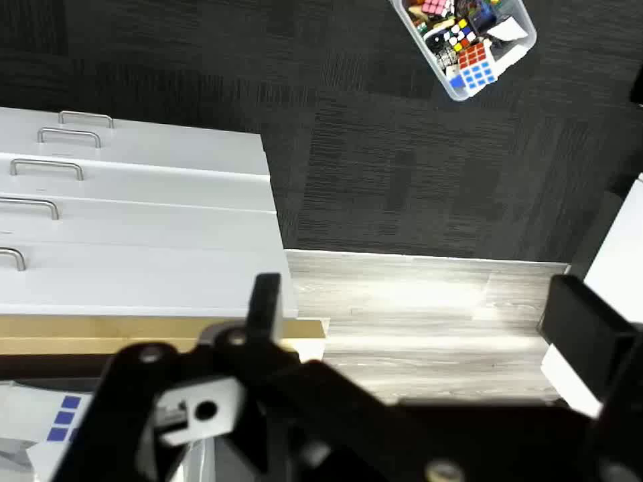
- lens-to-spot at 565,262 distance (m): 1.80
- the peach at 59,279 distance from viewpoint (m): Not found
- more remote of the spot at 414,230 and the spot at 254,150: spot at 414,230
